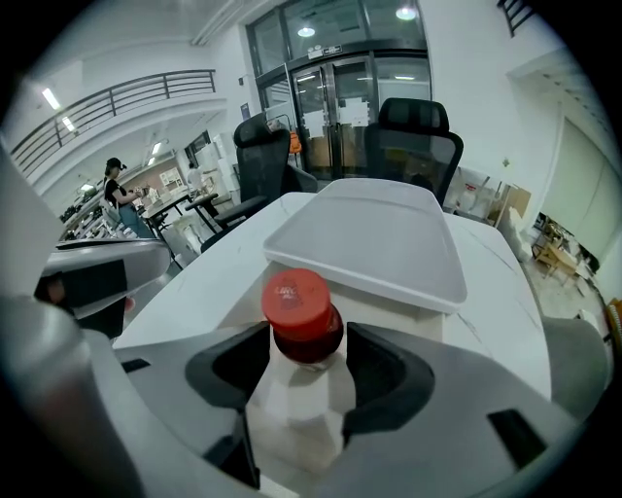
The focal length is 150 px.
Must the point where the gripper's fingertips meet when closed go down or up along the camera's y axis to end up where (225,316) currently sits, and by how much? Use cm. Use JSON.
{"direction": "down", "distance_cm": 3.6}

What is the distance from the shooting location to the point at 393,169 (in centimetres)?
64.9

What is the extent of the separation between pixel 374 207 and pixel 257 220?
1.013 feet

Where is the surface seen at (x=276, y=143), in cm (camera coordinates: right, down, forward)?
(-16.5, -57.6, 66.5)

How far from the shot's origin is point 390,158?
0.627 meters

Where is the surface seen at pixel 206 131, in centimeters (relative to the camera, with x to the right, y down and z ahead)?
(-340.4, -405.9, 351.8)

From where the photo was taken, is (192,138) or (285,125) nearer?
(285,125)

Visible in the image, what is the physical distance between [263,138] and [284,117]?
103.81 inches

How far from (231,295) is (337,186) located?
0.857 feet

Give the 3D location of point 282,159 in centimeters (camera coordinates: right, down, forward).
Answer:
(-13.3, -48.6, 68.5)

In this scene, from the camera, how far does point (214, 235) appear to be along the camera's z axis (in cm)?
94.7

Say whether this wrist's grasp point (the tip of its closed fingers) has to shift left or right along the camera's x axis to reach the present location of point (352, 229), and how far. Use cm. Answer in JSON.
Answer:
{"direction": "right", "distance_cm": 5.5}

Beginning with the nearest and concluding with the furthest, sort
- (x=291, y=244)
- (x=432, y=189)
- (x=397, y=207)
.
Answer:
(x=291, y=244)
(x=397, y=207)
(x=432, y=189)

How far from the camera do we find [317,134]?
2519 mm

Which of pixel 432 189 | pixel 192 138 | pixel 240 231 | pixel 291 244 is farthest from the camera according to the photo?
pixel 192 138

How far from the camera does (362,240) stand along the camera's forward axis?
13.7cm

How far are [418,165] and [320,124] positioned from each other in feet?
9.076

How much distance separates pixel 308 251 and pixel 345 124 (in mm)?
3177

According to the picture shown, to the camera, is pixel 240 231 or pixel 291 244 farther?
pixel 240 231

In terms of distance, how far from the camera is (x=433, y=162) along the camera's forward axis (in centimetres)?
51.5

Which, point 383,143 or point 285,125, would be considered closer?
point 383,143

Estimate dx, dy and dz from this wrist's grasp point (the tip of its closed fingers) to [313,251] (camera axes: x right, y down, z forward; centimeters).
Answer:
(1.2, -5.4, 2.9)

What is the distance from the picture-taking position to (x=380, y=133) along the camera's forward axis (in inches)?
23.25

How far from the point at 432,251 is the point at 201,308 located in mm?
310

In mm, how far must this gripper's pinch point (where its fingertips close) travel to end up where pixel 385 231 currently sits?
121

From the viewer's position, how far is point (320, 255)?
5.13 inches

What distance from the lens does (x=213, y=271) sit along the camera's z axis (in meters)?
0.256
